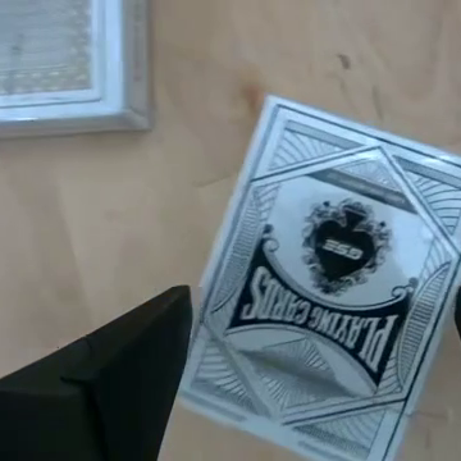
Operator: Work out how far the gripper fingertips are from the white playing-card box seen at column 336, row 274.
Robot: 0.9 cm
